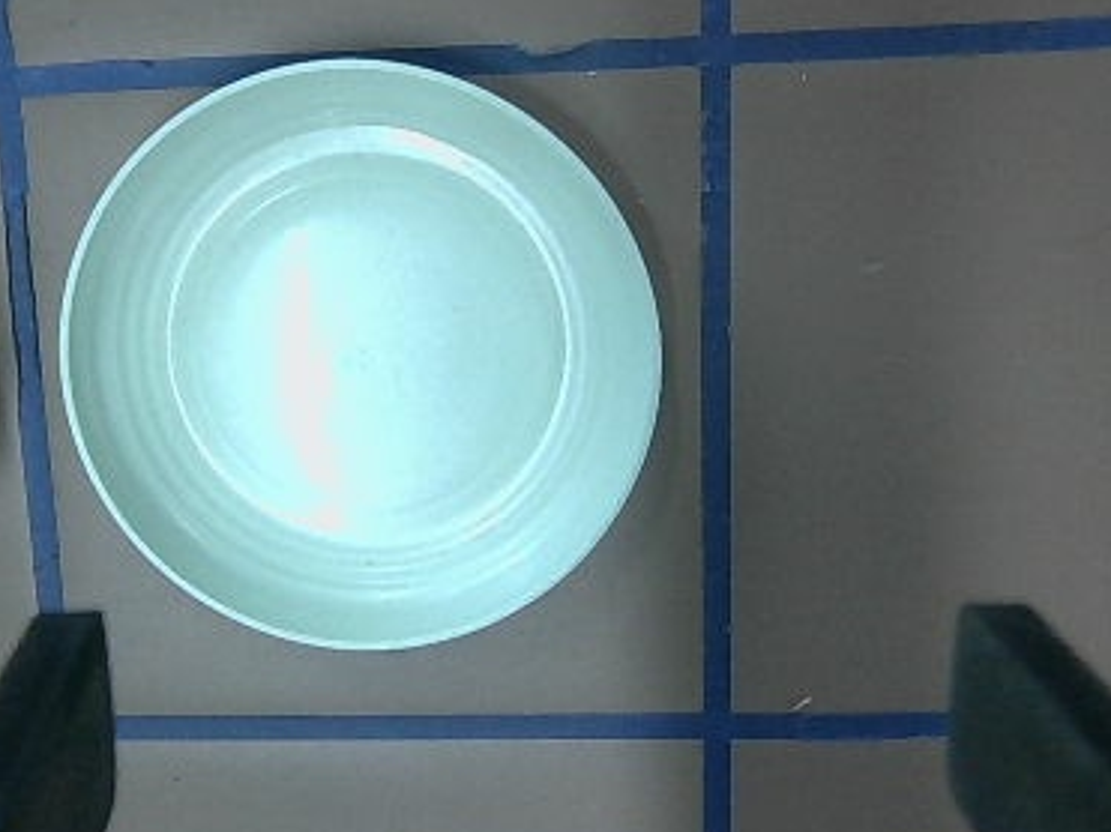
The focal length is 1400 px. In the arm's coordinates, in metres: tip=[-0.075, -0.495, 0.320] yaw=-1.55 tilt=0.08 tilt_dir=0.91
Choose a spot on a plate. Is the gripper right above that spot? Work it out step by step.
Plate: pixel (360, 354)
Spot straight below the gripper: (541, 268)
Error right in the picture ≈ -0.061 m
Error up in the picture ≈ -0.029 m
Picture right, in the arm's axes = (cos(yaw), sin(yaw)) = (cos(-1.55), sin(-1.55)) = (0.021, -1.000)
Picture up, in the arm's axes = (-sin(yaw), cos(yaw)) = (1.000, 0.021)
Move = error right · picture right + error up · picture up = -0.061 · (0.021, -1.000) + (-0.029) · (1.000, 0.021) = (-0.030, 0.060) m
Goal = tip + move = (-0.075, -0.495) + (-0.030, 0.060) = (-0.105, -0.435) m
Length of the move = √((-0.030)² + 0.060²) = 0.067 m
Lined up (within 0.02 m)? 0.067 ≥ 0.02, so no
